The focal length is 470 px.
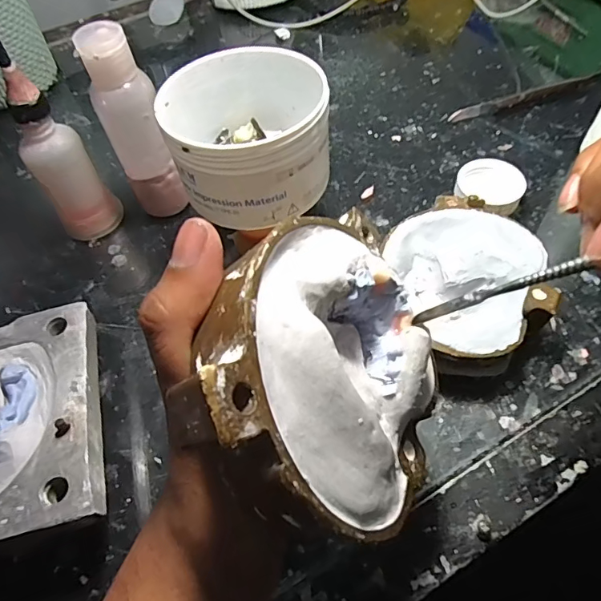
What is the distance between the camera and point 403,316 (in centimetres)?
16.9

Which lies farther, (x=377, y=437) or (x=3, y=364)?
(x=3, y=364)

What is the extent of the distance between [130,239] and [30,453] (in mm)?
172

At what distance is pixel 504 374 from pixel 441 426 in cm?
4.8

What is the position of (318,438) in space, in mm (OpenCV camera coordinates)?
(5, 35, 120)

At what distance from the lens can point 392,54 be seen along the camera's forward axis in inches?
17.90

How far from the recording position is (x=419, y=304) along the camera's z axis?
0.875 feet

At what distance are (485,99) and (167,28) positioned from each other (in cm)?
34.1

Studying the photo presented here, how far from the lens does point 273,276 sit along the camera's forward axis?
131mm

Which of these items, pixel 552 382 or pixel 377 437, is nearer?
pixel 377 437

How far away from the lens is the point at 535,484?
9.20 inches

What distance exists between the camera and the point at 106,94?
272 mm

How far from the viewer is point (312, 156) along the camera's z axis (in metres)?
0.252

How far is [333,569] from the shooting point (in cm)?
21.9

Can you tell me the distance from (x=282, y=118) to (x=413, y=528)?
25.1 cm

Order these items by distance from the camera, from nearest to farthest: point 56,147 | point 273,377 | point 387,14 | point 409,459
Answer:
point 273,377 → point 409,459 → point 56,147 → point 387,14

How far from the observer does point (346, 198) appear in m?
0.349

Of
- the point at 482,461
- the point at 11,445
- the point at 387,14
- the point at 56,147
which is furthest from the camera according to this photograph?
the point at 387,14

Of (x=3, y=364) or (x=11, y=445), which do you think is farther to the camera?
(x=3, y=364)

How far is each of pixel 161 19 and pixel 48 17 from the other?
13.6 cm

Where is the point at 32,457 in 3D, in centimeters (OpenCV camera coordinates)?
(-12.2, 7.1, 21.4)

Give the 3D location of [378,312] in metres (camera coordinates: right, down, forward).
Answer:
(0.028, 0.004, 0.166)

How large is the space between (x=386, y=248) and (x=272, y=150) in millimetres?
93
